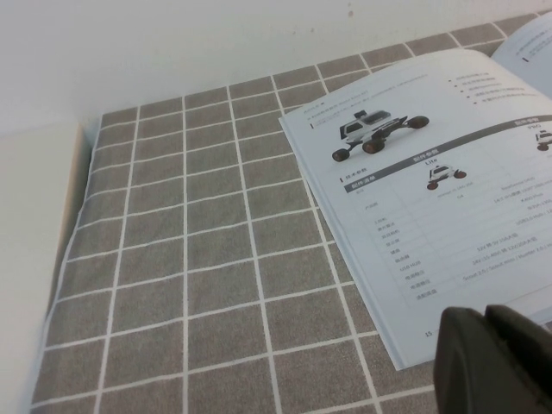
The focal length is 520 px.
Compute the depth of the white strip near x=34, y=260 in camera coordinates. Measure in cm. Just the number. 35.1
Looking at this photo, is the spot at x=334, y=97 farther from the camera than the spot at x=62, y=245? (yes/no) Yes
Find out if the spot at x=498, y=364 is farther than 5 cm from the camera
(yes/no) Yes
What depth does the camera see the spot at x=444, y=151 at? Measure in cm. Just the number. 34.0
